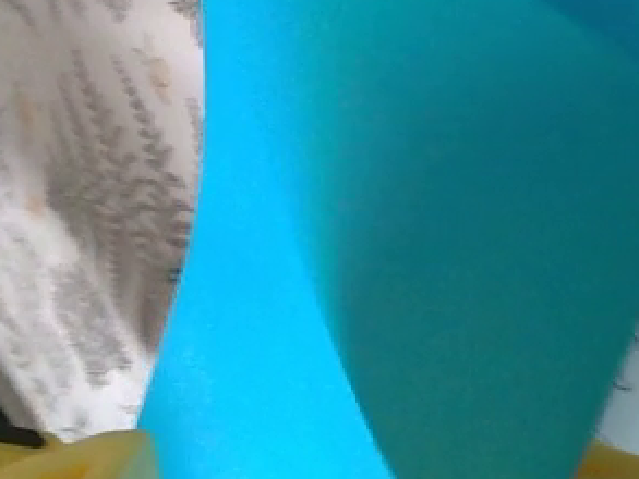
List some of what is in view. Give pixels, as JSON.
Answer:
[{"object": "paper", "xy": [413, 275]}]

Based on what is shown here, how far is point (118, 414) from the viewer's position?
1.084 feet

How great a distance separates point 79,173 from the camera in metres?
0.28

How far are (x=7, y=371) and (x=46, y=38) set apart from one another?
271mm

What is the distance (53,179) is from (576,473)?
26.4 cm

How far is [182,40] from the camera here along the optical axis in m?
0.20

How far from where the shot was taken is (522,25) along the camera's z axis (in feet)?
0.25

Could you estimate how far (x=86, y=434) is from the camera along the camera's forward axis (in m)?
0.38

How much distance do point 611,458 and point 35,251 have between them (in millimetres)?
313

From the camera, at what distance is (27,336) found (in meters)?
0.42

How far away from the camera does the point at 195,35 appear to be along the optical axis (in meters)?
0.19

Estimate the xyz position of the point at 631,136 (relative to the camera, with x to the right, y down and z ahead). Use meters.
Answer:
(0.027, -0.009, 0.074)

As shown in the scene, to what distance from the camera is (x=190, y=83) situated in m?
0.20

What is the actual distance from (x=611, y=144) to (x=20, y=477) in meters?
0.06

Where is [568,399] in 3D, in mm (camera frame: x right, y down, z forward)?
(21, 14, 75)
